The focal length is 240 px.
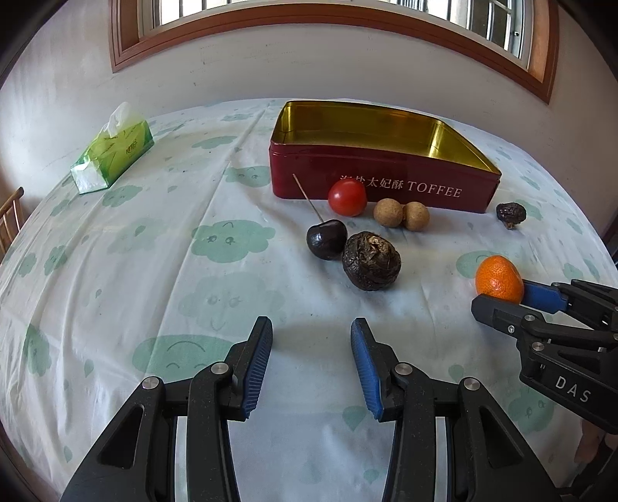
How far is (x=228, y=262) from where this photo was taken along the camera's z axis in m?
0.158

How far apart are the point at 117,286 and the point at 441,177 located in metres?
0.287

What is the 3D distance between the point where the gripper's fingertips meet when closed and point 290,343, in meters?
0.016

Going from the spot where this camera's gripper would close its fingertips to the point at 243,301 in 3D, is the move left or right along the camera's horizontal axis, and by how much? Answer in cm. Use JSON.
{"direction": "left", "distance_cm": 4.0}

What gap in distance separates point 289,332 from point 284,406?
42mm

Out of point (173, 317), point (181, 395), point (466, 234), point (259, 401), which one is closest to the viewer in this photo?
point (181, 395)

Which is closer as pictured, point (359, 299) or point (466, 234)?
point (359, 299)

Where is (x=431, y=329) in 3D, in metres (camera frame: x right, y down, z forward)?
(0.074, 0.042, 0.128)

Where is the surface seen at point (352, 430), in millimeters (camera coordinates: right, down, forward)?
(20, 82, 93)

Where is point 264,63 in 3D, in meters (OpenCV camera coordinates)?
(-0.127, -0.546, 0.479)

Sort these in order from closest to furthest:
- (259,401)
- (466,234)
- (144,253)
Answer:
1. (259,401)
2. (144,253)
3. (466,234)

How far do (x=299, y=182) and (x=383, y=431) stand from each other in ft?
0.609

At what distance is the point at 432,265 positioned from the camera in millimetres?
161

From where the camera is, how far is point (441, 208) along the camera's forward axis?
0.206 m

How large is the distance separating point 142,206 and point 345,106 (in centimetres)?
29.1

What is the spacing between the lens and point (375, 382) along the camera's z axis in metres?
0.072

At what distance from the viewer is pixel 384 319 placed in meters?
0.133

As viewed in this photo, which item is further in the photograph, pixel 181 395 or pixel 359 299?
pixel 359 299

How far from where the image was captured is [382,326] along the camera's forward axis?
13.0 centimetres

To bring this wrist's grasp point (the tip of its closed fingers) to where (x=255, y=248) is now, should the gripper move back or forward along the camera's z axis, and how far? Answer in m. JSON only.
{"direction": "forward", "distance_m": 0.036}

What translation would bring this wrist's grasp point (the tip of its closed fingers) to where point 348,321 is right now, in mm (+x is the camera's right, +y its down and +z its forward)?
(22, 0, 2)

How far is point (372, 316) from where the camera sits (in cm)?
13.4

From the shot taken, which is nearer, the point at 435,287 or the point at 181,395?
the point at 181,395

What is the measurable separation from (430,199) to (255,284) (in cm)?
17.3

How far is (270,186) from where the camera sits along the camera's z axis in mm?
217

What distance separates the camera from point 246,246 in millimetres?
167

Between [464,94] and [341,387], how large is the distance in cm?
82.2
